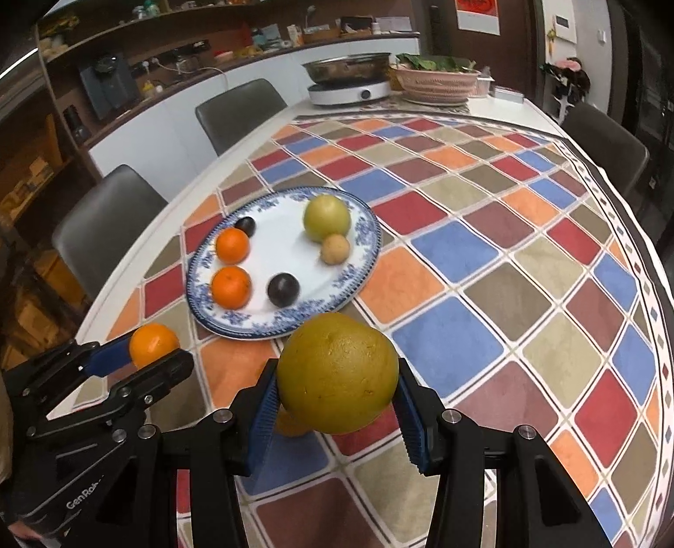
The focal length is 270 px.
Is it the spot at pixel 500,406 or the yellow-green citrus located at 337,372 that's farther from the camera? spot at pixel 500,406
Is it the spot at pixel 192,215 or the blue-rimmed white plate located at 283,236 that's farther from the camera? spot at pixel 192,215
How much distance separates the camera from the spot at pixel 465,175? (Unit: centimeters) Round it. 34
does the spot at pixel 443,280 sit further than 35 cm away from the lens no
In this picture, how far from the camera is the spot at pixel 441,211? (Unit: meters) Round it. 0.29
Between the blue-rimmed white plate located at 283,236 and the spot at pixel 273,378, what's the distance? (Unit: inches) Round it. 9
